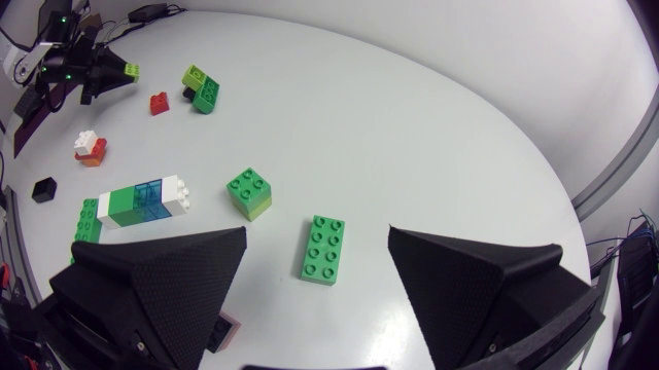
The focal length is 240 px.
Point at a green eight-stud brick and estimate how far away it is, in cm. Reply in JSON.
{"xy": [321, 248], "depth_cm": 20.8}
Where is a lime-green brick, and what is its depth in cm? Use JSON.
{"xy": [250, 193], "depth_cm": 20.7}
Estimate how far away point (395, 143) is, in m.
0.334
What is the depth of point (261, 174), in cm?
27.1
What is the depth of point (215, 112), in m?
0.326
